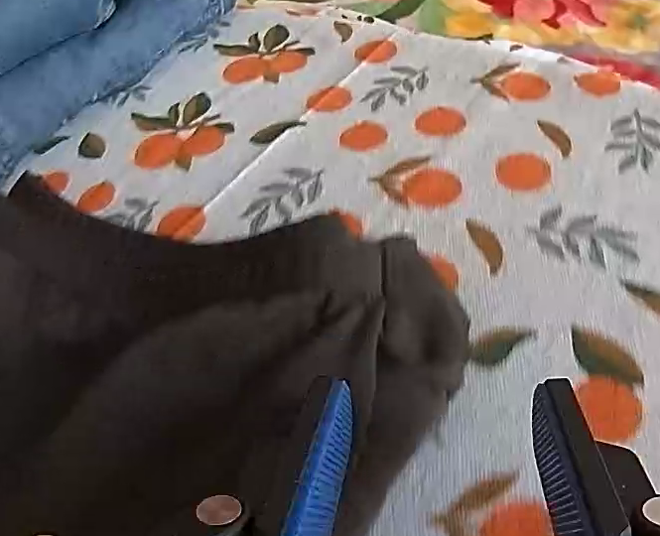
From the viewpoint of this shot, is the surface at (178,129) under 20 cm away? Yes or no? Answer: no
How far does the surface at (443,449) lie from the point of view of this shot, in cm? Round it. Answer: 15 cm
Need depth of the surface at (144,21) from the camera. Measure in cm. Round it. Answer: 28 cm
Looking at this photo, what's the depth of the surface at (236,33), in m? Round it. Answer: 0.31 m
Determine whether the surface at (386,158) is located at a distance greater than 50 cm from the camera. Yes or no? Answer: no
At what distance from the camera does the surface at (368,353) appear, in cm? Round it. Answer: 13 cm
